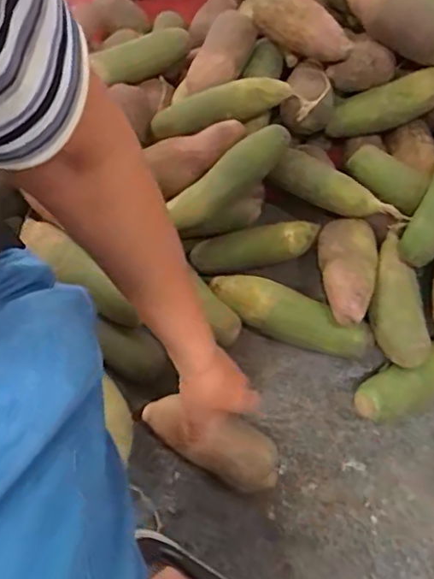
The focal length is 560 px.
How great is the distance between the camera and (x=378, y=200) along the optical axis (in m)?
0.704

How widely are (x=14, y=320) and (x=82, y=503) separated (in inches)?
4.24

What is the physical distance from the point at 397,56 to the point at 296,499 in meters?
0.618

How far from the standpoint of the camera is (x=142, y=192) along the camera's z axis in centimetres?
33.4

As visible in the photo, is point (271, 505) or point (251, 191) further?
point (251, 191)

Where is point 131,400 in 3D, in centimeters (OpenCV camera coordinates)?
(-10.0, 13.1, 66.4)

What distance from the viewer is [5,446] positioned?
0.254 m

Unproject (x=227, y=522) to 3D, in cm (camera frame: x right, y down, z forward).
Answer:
(1.2, 25.0, 60.0)

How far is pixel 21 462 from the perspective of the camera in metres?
0.250

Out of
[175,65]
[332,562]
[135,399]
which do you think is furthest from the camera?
[175,65]

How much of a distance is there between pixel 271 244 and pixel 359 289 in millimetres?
151

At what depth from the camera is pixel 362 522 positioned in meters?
0.595

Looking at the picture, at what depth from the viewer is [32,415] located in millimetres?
267

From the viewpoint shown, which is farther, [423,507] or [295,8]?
[295,8]

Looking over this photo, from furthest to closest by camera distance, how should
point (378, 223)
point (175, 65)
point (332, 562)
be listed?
1. point (175, 65)
2. point (378, 223)
3. point (332, 562)

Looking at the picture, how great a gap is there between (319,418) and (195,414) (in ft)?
0.709

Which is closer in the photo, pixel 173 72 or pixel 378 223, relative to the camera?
pixel 378 223

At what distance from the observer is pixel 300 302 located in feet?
2.248

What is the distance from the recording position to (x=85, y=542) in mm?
244

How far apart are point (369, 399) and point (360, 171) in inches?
12.21

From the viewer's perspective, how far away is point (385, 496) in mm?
613

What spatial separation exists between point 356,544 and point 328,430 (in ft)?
0.403

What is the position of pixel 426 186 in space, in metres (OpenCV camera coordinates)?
(0.263, -0.129, 0.683)
